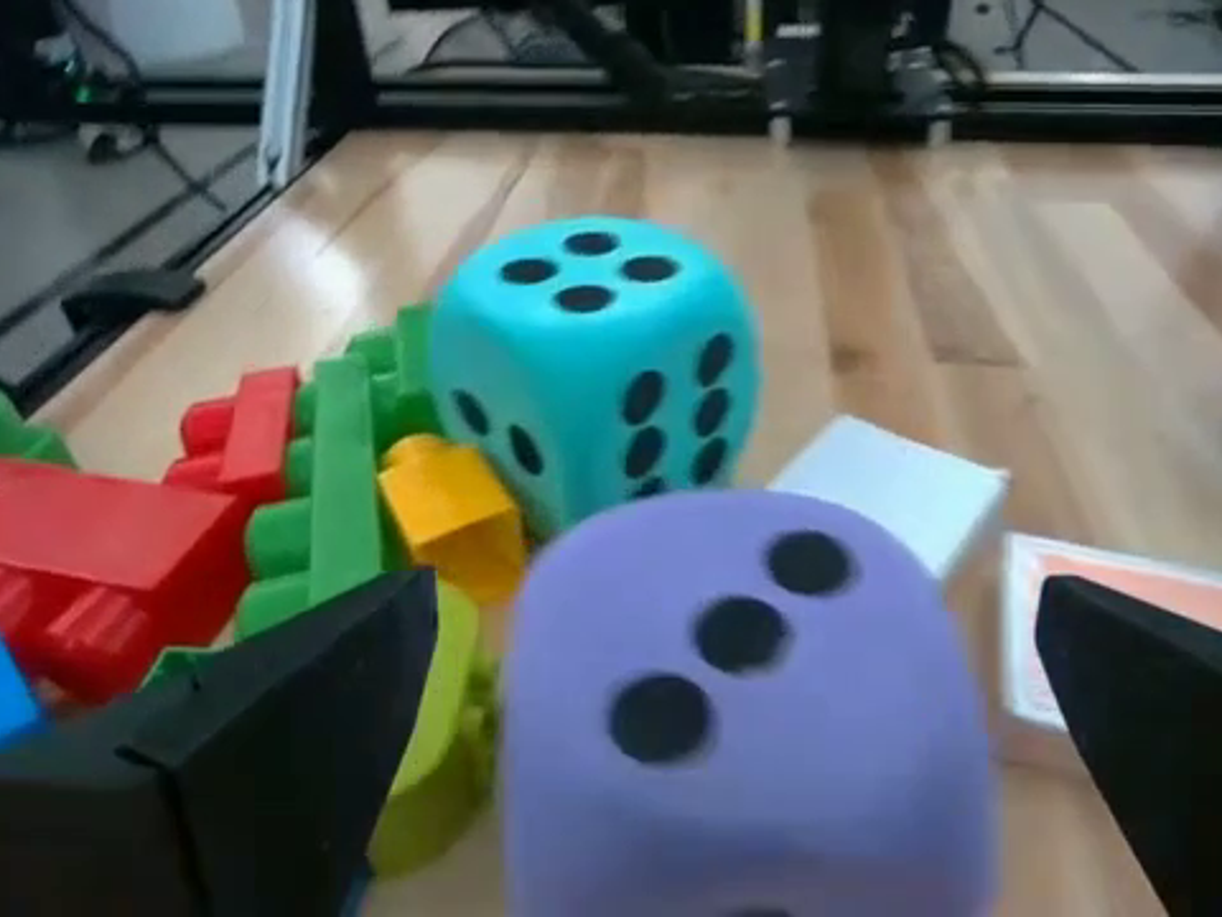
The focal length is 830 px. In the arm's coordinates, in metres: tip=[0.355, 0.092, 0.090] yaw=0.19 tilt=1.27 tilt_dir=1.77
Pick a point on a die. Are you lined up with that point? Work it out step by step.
Die: at (726, 689)
Where the gripper would land if lowered vertically: (734, 723)
Offset right in the image ≈ -0.001 m
Offset up in the image ≈ 0.006 m
Image right, in the arm's axes = (cos(yaw), sin(yaw)) = (cos(0.19), sin(0.19)) = (0.982, 0.189)
Image up, in the arm's axes = (-sin(yaw), cos(yaw)) = (-0.189, 0.982)
Move = offset right × image right + offset up × image up = -0.001 × (0.982, 0.189) + 0.006 × (-0.189, 0.982) = (-0.002, 0.006) m
New position = tip + move = (0.355, 0.092) + (-0.002, 0.006) = (0.353, 0.098) m
Length of the move = √((-0.002)² + 0.006²) = 0.006 m
Lined up (within 0.02 m)? 0.006 < 0.02, so yes
